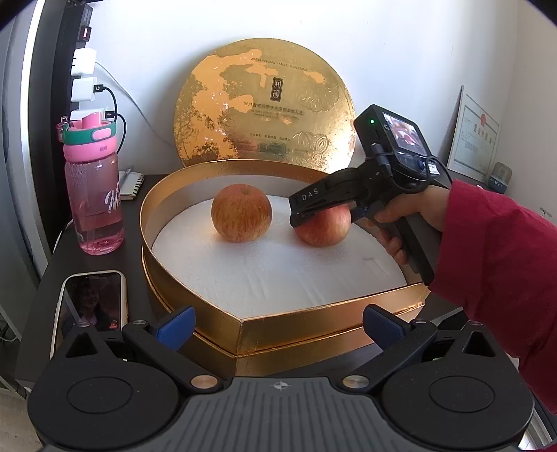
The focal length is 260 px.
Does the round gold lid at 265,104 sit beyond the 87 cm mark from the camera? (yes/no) no
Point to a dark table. 101,264
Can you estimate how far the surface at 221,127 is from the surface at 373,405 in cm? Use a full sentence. Measured in 3D, the distance from the surface at 373,405 to the surface at 221,127 is 46.6 cm.
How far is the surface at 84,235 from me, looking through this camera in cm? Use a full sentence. The distance between the lens and the surface at 84,235 is 25.4 cm.
